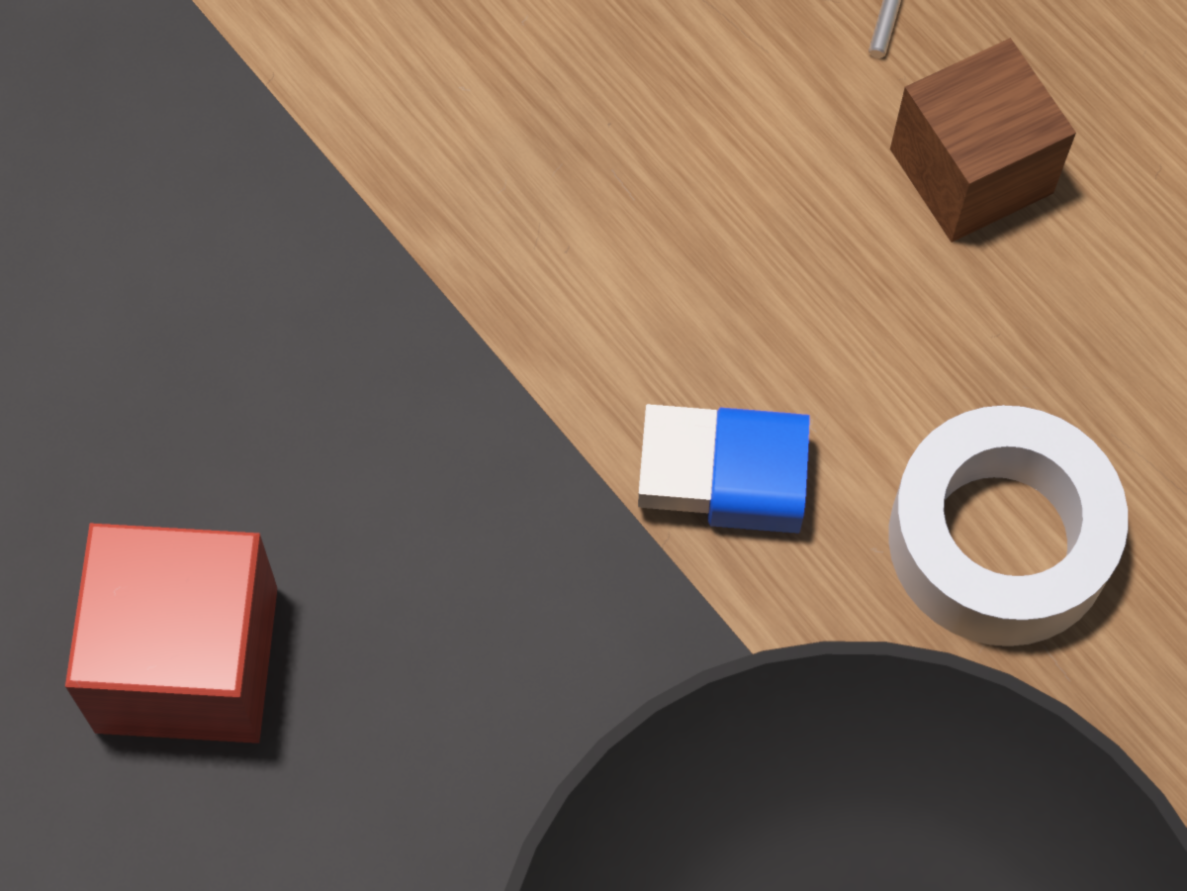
Does a 0.034 m opening suffice to grasp the roll of tape seen at 1036,464 across its width? Write 1 for yes and 0 for no. Answer: 0
Can the hand, opened 0.027 m, get around the plug seen at 726,465? Write 1 for yes and 0 for no. Answer: 0
Tell me the width of the cube seen at 981,140 in the real world. Measure in m. Digits only. Answer: 0.042
Could you tell me how far apart the roll of tape seen at 1036,464 and the block seen at 173,633 really are? Measure in m. Digits only. Answer: 0.202
In three-dimensional space, how far apart are the cube seen at 981,140 and the plug seen at 726,465? Measure in m. Digits only. Answer: 0.101
